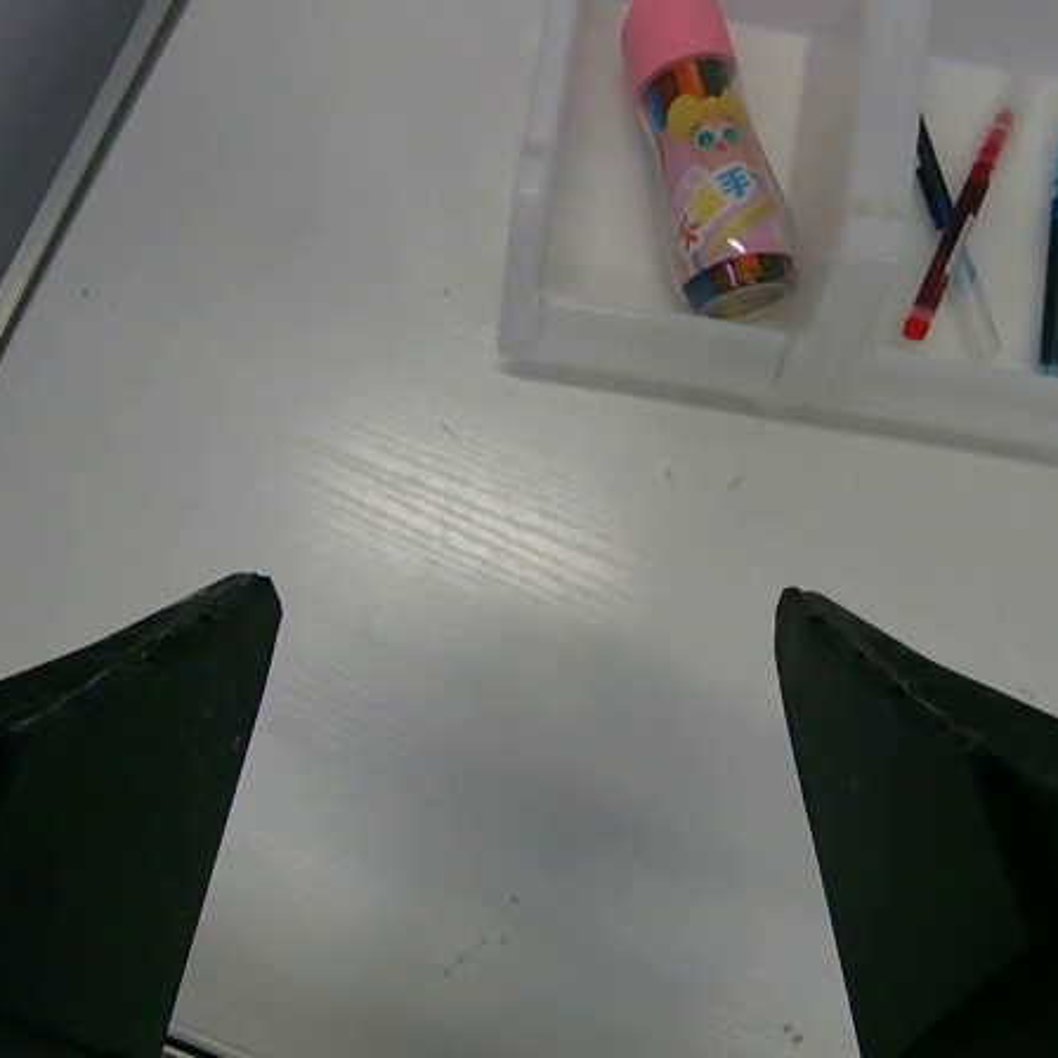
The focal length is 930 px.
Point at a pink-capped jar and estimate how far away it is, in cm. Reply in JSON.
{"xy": [728, 232], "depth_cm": 33.5}
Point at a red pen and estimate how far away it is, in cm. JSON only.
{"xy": [931, 291], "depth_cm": 36.1}
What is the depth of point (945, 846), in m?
0.085
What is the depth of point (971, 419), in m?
0.348
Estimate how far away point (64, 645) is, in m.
0.354
